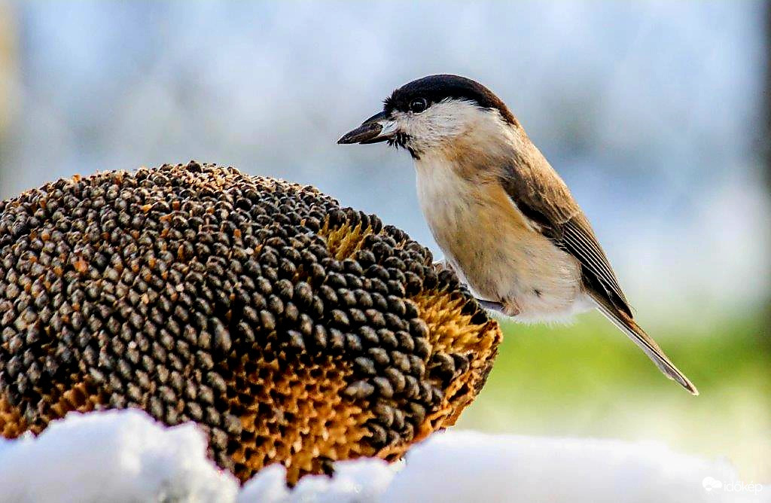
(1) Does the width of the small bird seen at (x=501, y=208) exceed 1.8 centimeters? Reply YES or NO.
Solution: YES
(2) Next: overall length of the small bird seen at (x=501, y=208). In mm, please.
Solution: Around 110 millimeters
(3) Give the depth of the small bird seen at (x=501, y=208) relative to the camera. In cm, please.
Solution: Around 33.2 centimeters
